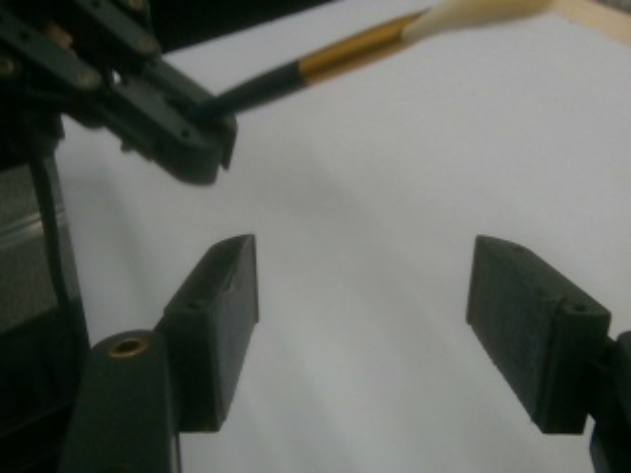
Q1. the spot at pixel (x=551, y=30) further from lens than the brush @ (x=342, y=54)
(Y/N)
A1. Y

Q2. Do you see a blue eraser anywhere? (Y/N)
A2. N

Q3. Guess how far the spot at pixel (x=560, y=105) is from the lens.
A3. I'd say 0.338 m.

